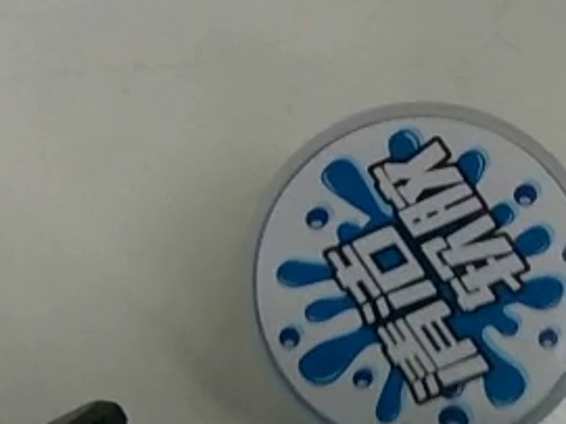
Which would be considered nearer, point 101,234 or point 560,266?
point 560,266

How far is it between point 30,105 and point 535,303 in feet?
0.504

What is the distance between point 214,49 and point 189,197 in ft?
0.135

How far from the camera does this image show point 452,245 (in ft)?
0.462

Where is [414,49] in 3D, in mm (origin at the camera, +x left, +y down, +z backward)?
(-35, -43, -223)

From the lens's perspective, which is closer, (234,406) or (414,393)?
(414,393)

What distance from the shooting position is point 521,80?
0.713 feet

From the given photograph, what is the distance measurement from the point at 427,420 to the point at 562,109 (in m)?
0.112

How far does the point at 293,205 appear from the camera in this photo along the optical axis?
0.479 feet

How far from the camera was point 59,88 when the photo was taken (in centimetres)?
23.5

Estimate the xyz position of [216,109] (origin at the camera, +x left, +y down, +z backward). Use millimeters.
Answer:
(17, -27, -227)

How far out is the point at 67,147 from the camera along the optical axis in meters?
0.230

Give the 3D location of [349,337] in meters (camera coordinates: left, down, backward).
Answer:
(-0.011, 0.021, -0.139)

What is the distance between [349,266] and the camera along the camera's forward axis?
5.61 inches

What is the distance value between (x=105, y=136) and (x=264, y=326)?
10.5 cm

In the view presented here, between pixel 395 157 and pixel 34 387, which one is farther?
pixel 34 387

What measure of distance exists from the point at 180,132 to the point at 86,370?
0.067m

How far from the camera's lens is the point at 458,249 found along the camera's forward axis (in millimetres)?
140

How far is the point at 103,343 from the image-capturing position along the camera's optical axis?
0.216 meters

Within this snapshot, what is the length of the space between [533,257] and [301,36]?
11.2 cm

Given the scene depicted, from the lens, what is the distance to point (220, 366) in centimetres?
21.0
